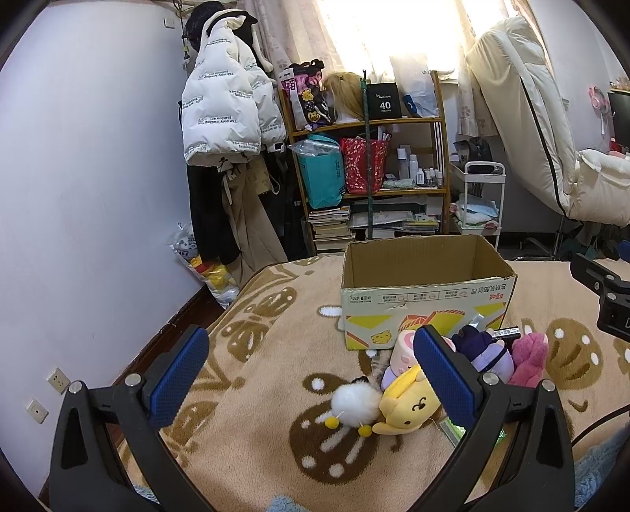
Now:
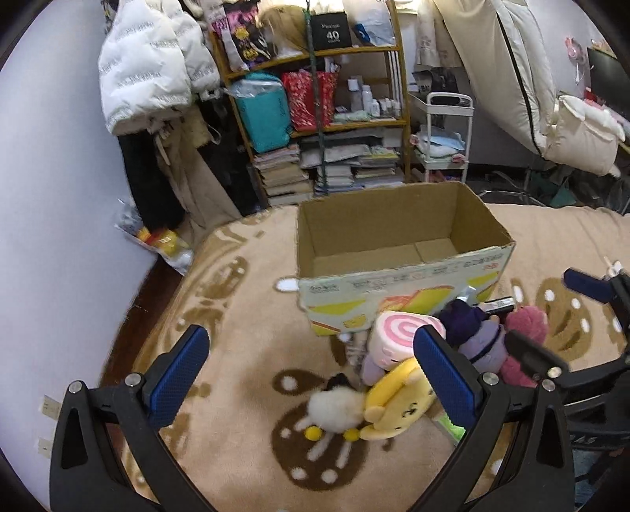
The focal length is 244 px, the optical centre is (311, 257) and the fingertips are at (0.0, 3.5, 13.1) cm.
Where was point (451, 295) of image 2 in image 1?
[463, 321]
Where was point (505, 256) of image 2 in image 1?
[509, 288]
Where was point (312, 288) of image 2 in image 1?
[351, 297]
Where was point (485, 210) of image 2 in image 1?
[498, 257]
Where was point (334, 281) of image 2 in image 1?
[369, 293]
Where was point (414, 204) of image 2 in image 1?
[439, 253]
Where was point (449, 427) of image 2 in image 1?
[451, 429]
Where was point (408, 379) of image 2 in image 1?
[418, 376]
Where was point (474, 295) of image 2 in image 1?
[484, 324]
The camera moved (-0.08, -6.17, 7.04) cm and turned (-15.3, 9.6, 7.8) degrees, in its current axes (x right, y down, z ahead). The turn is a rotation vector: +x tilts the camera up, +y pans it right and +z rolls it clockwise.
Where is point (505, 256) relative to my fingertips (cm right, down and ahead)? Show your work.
Same point in image 1: (509, 288)
Lens distortion: too large to triangulate
Depth ≈ 20.8 cm
Right of the camera ≈ 21.7 cm
Down from the camera ≈ -0.1 cm
Offset = (right, down, depth) - fingertips = (21.7, -0.1, 20.8) - (0.0, 3.5, 13.1) = (21.7, -3.6, 7.7) cm
Would the fingertips close on that exact spot? no
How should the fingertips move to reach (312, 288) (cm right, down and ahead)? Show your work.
Same point in image 1: (351, 297)
Lens distortion: small
Corrected for the turn = (351, 297) rotated by (15.3, -9.6, -7.8) degrees = (310, 228)
Shift in y = 228 - 288 = -60 px
Pixels from centre = 228 - 257 = -29 px
Depth = (focal length × move down - pixels from centre × move ahead) / shift = (244 × (-6.17) - (-29) × 7.04) / (-60) = (-1505.48 - (-204.16)) / (-60) = -1301.32 / (-60) = 21.7 cm
Right of the camera = (x - centre x) × depth / focal length = (312 - 311) × 21.7 / 244 = 0.1 cm
Down from the camera = (y - centre y) × depth / focal length = (288 - 257) × 21.7 / 244 = 2.8 cm
Offset = (right, down, depth) - fingertips = (0.1, 2.8, 21.7) - (0.0, 3.5, 13.1) = (0.1, -0.7, 8.6) cm
Would the fingertips close on that exact spot? no
